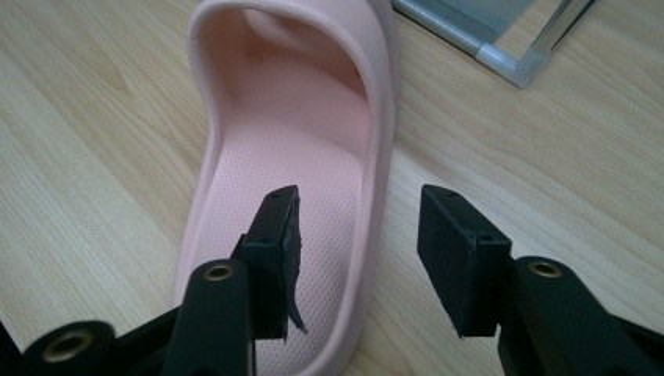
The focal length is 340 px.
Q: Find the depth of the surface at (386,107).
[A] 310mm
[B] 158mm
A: B
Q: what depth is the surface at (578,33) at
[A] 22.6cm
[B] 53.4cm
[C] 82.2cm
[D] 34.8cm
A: A
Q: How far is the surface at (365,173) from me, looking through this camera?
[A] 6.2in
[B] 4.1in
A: A
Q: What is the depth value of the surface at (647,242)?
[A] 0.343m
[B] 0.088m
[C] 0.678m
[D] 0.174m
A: D
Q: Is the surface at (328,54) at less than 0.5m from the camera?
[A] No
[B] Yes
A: B
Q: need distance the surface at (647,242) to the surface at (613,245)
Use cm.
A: 1.8cm
